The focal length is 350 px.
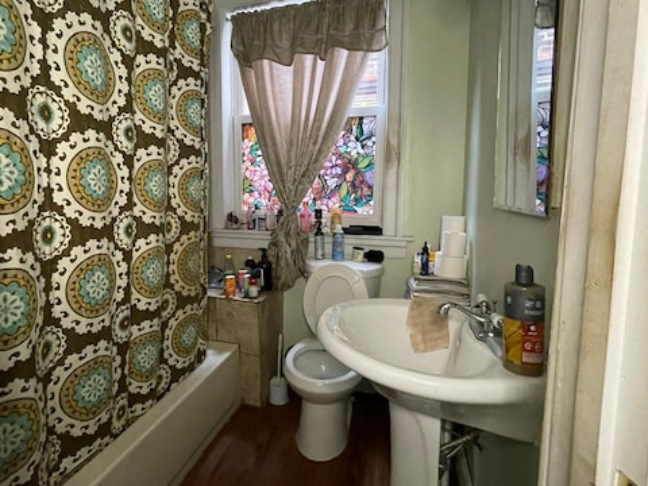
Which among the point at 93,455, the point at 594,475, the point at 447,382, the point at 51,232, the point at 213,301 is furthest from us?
the point at 213,301

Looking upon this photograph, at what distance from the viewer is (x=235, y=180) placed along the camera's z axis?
218cm

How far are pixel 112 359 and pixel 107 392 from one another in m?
0.10

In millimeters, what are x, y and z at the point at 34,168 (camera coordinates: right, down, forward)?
(-763, -198, 827)

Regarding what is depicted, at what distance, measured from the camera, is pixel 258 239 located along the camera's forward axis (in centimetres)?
211

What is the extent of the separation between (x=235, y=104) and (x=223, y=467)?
195cm

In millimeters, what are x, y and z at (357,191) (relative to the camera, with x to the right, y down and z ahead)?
(178, -310, 2054)

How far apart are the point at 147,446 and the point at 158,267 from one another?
64 centimetres

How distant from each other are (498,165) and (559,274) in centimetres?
86

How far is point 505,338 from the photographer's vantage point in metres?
0.78

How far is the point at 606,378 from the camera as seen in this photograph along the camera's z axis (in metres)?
0.33

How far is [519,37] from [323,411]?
1545 millimetres

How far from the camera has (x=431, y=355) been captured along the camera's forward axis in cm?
106

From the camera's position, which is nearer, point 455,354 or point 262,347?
point 455,354

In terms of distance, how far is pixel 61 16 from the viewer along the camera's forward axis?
2.81ft

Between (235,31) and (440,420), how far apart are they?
83.5 inches

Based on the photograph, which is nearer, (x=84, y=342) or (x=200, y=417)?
(x=84, y=342)

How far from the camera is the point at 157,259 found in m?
1.30

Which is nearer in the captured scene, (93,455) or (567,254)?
(567,254)

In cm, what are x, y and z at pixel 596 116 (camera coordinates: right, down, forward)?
(24, -12, 34)

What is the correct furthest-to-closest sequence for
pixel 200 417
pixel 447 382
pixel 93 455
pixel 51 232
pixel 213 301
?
pixel 213 301 → pixel 200 417 → pixel 93 455 → pixel 51 232 → pixel 447 382

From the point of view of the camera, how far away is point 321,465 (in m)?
1.60

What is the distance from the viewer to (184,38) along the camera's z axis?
1363 mm
